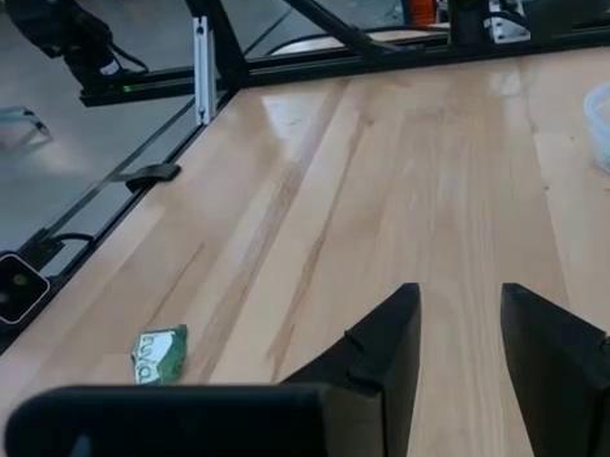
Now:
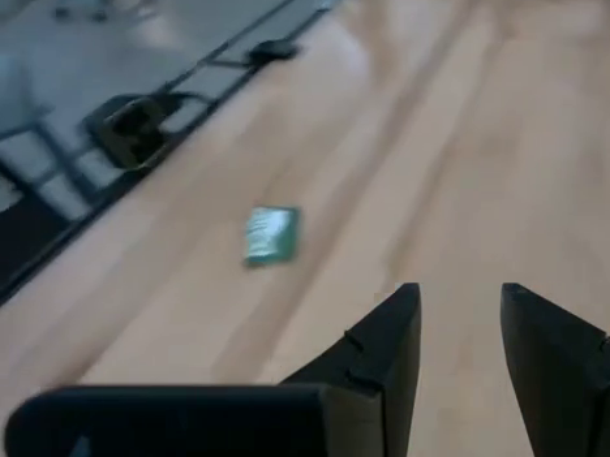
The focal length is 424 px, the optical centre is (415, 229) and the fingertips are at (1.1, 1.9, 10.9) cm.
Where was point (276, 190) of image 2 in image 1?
[162, 313]
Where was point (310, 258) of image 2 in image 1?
[200, 371]
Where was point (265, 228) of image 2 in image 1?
[149, 354]
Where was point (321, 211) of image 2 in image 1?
[205, 326]
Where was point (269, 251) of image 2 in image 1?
[153, 377]
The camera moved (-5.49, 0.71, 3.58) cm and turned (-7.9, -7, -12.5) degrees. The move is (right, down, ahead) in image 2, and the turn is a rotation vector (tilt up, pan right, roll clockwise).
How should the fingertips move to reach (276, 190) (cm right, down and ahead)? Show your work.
In image 1: (162, 313)
Lens distortion: small
Without the rotation = (162, 313) rotated by (7.9, 7, 12.5) degrees = (224, 204)
Parallax in x = 224 - 276 = -52 px
Pixels from centre = 224 - 415 = -191 px
Depth = (focal length · move right - pixels from centre · move ahead) / parallax = (424 · (-5.49) - (-191) · 3.58) / (-52) = (-2327.76 - (-683.78)) / (-52) = -1643.98 / (-52) = 31.6 cm
Right of the camera = (x - centre x) · depth / focal length = (276 - 415) · 31.6 / 424 = -10.4 cm
Down from the camera = (y - centre y) · depth / focal length = (190 - 229) · 31.6 / 424 = -2.9 cm
From the fingertips = (right, down, depth) - fingertips = (-10.4, -2.9, 31.6) - (1.1, 1.9, 10.9) = (-11.5, -4.8, 20.7) cm
Between the fingers? no
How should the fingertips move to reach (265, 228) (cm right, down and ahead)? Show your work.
In image 1: (149, 354)
Lens distortion: small
Without the rotation = (149, 354) rotated by (7.9, 7, 12.5) degrees = (208, 238)
Parallax in x = 208 - 265 = -57 px
Pixels from centre = 208 - 415 = -207 px
Depth = (focal length · move right - pixels from centre · move ahead) / parallax = (424 · (-5.49) - (-207) · 3.58) / (-57) = (-2327.76 - (-741.06)) / (-57) = -1586.7 / (-57) = 27.8 cm
Right of the camera = (x - centre x) · depth / focal length = (265 - 415) · 27.8 / 424 = -9.8 cm
Down from the camera = (y - centre y) · depth / focal length = (228 - 229) · 27.8 / 424 = -0.1 cm
From the fingertips = (right, down, depth) - fingertips = (-9.8, -0.1, 27.8) - (1.1, 1.9, 10.9) = (-10.9, -2.0, 16.9) cm
Between the fingers? no
